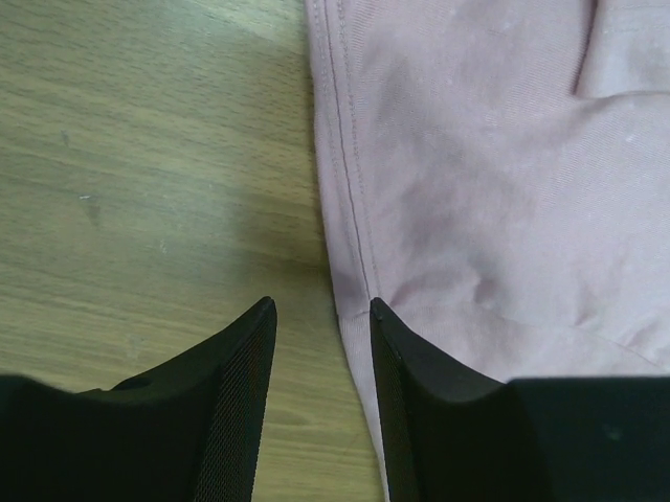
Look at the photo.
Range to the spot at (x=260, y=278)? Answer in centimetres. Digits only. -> 16.2
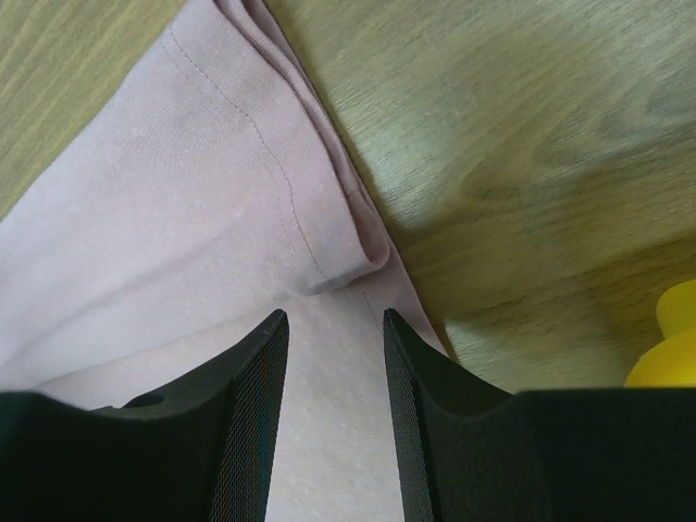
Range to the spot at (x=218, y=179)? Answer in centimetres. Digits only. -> 16.3
